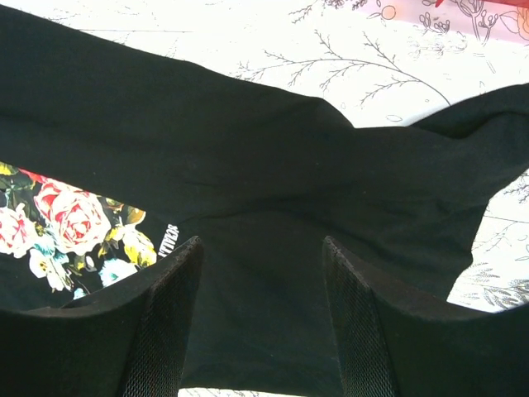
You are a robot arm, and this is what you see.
The gripper's remaining advance to be level with the black cloth at (258, 169) is ten centimetres.
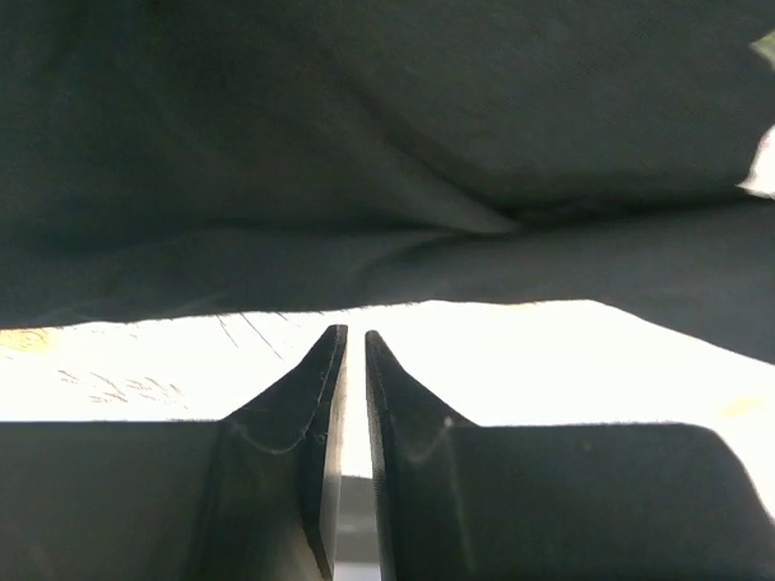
The gripper's remaining advance to be level with the black cloth at (190, 142) is two centimetres.
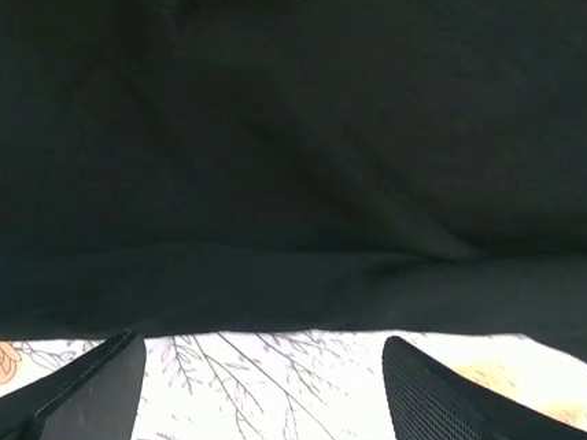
The gripper's remaining advance to be level with the black cloth at (99, 141) is four centimetres.
